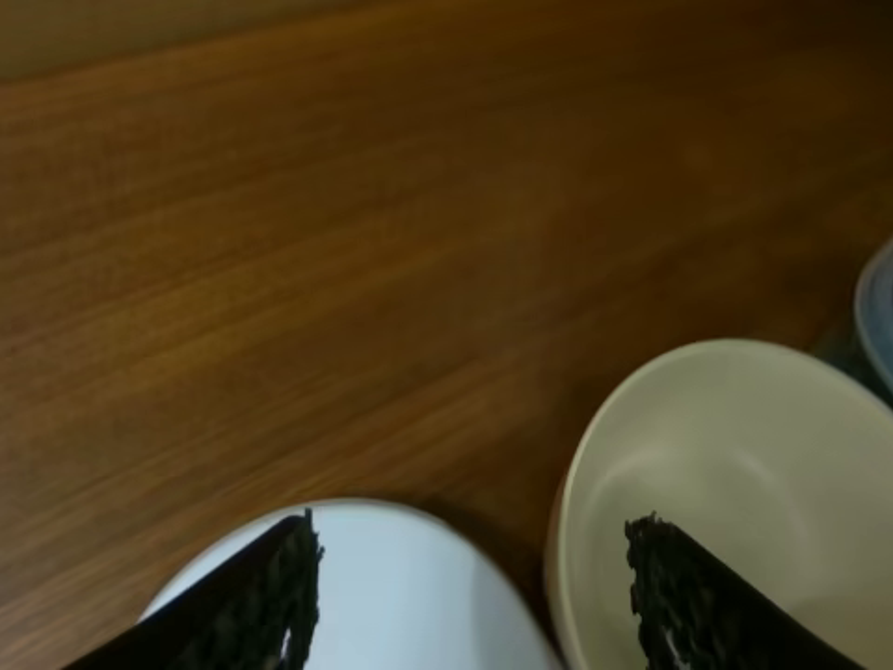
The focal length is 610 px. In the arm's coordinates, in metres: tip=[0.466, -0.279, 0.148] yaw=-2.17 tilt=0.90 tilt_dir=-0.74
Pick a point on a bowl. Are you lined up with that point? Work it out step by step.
Bowl: pixel (741, 443)
Where the gripper would land if it went straight down: (420, 587)
Gap right in the image: about 0.149 m
Gap up in the image: about 0.067 m
Image right, in the arm's axes = (cos(yaw), sin(yaw)) = (cos(-2.17), sin(-2.17)) = (-0.564, -0.826)
Image up, in the arm's axes = (-sin(yaw), cos(yaw)) = (0.826, -0.564)
Move = gap right * image right + gap up * image up = 0.149 * (-0.564, -0.826) + 0.067 * (0.826, -0.564) = (-0.029, -0.161) m
New position = tip + move = (0.466, -0.279) + (-0.029, -0.161) = (0.437, -0.440) m
Distance to move = sqrt((-0.029)^2 + (-0.161)^2) = 0.164 m
Lined up (within 0.02 m)? 0.164 >= 0.02, so no
